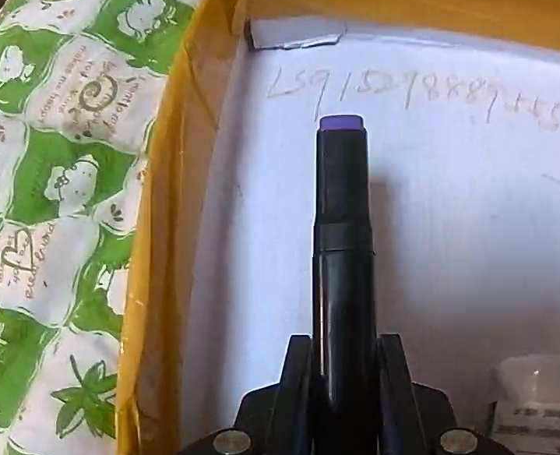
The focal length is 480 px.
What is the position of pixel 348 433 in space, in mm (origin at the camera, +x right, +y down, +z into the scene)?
(13, 43, 93)

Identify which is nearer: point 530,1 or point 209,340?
point 209,340

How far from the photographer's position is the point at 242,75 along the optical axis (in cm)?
18.0

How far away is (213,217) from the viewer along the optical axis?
0.485ft

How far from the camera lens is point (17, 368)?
0.130 meters

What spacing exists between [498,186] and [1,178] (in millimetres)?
186

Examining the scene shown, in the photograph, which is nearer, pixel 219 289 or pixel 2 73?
pixel 219 289

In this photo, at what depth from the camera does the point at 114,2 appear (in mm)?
173

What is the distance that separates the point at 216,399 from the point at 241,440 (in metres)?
0.051

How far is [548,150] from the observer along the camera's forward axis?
0.546 ft

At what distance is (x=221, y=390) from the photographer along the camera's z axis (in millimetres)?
127

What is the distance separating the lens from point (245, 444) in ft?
0.249

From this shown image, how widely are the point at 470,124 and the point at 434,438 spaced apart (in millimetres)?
132

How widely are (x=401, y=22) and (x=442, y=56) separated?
0.079 ft

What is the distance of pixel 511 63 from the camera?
0.188 meters

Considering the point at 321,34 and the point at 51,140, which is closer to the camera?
the point at 51,140

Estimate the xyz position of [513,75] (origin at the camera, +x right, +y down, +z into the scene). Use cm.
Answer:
(10.1, -6.7, 18.5)
